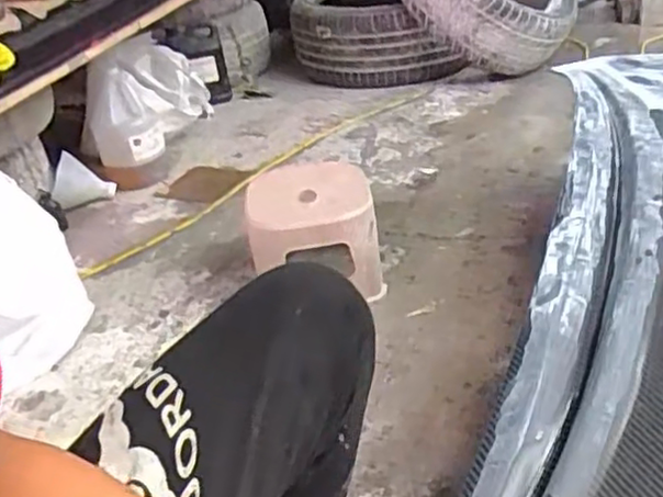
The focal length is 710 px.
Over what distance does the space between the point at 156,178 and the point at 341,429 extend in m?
1.439

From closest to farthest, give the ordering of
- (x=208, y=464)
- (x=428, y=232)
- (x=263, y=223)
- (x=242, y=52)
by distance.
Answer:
(x=208, y=464) < (x=263, y=223) < (x=428, y=232) < (x=242, y=52)

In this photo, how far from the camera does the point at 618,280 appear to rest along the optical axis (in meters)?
0.703

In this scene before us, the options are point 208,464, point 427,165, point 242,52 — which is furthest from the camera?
point 242,52

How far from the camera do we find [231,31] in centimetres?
234.6

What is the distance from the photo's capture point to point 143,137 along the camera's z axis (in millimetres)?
1800

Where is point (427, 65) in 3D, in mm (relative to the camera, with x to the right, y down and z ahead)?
(306, -580, 2238)

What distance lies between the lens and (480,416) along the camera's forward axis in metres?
0.989

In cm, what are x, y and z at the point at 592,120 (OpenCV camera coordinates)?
(41.9, -20.8, 110.4)

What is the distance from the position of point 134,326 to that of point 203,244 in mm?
305

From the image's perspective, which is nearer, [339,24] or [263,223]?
[263,223]

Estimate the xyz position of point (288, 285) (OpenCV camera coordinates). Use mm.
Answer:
(-32, 29, 557)

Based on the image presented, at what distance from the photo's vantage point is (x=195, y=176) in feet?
6.241

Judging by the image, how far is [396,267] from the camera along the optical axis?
1.379 m

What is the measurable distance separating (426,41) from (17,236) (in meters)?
1.294

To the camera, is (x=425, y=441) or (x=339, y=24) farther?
(x=339, y=24)

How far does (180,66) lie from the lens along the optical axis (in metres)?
2.052

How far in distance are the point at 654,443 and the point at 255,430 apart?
1.012 ft

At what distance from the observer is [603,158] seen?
982 mm

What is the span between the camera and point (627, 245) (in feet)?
2.453

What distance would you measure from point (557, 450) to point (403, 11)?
5.824 ft

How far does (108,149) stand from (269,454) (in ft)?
4.901

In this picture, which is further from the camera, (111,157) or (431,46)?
(431,46)
